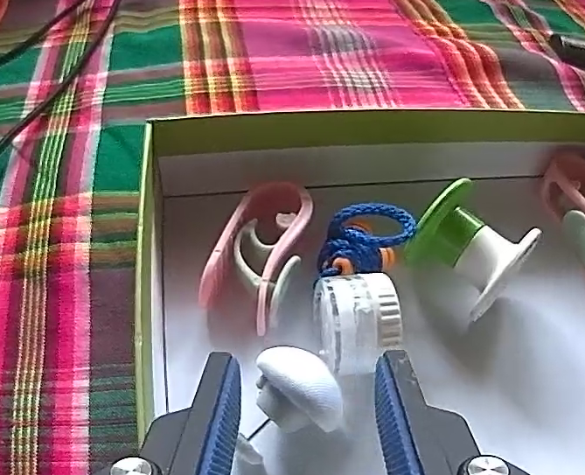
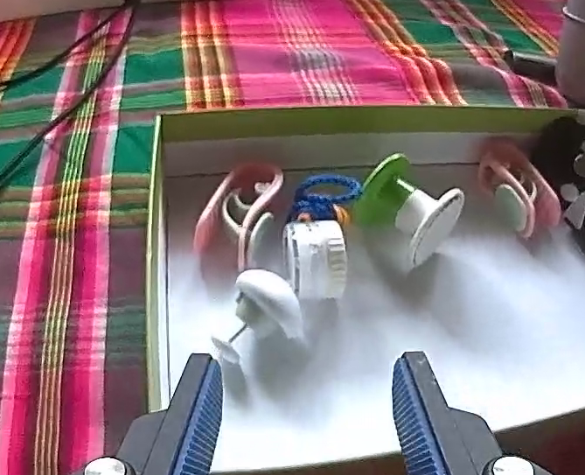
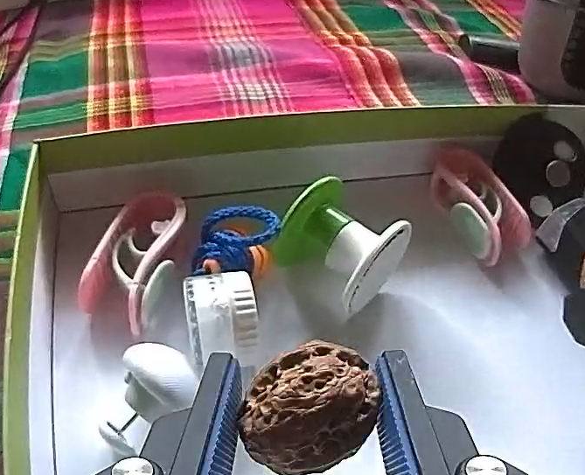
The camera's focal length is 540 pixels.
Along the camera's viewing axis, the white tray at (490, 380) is 0.161 m out.
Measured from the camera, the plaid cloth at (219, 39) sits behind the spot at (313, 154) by 0.088 m.
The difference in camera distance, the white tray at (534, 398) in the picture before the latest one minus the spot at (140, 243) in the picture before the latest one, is -0.037 m.
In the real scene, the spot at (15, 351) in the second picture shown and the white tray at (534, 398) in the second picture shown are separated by 0.188 m, point to point.
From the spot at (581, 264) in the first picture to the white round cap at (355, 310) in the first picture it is 0.104 m.
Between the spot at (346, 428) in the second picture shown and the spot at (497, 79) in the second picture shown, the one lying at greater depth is the spot at (497, 79) in the second picture shown.
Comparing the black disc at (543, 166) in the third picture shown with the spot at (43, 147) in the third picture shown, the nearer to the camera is the spot at (43, 147) in the third picture shown.
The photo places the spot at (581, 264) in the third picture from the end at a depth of 0.182 m.
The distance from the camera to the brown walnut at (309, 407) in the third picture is 0.100 m.
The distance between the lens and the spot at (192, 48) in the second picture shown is 0.315 m.
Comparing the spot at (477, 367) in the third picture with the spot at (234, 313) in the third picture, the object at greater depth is the spot at (477, 367) in the third picture.
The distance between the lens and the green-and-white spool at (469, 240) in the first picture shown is 0.153 m.
